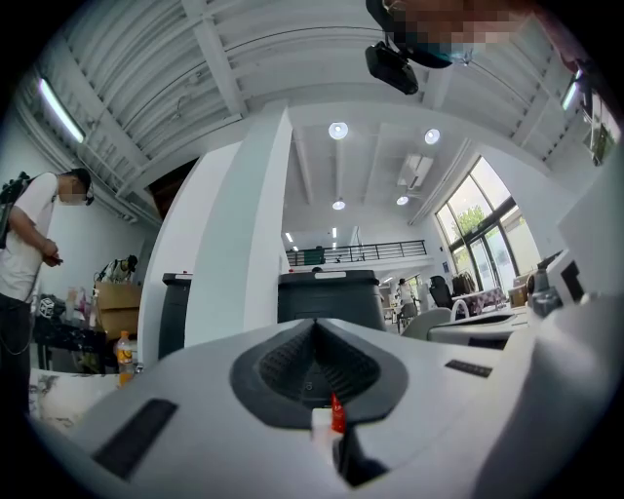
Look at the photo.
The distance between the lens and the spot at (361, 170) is 5.139 meters.
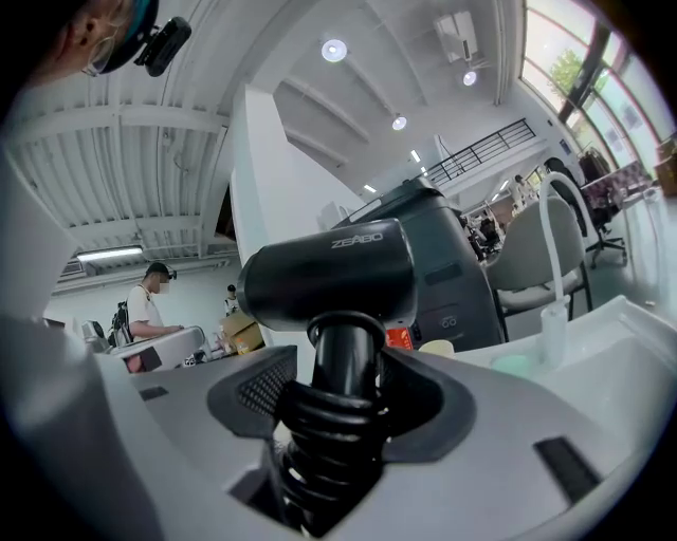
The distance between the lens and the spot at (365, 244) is 0.103 meters.
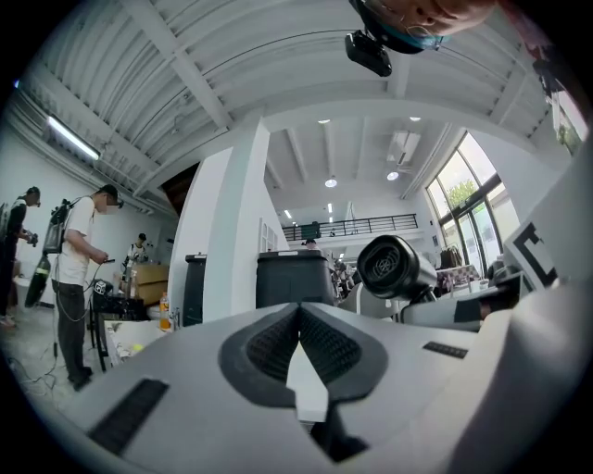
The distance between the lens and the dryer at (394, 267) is 0.120 meters.
